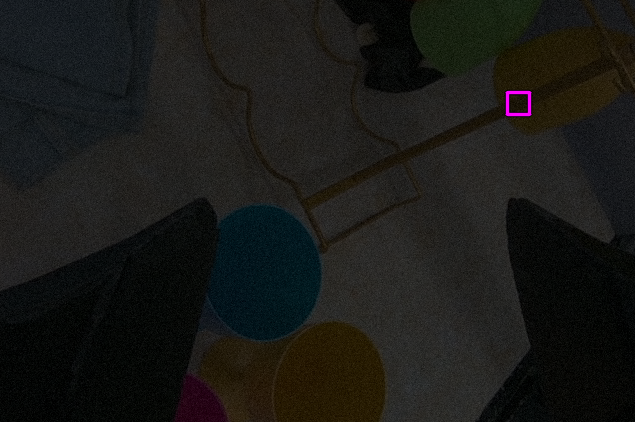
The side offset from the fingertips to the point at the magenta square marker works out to 11.6 cm right.
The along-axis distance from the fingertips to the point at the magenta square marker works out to 18.1 cm.
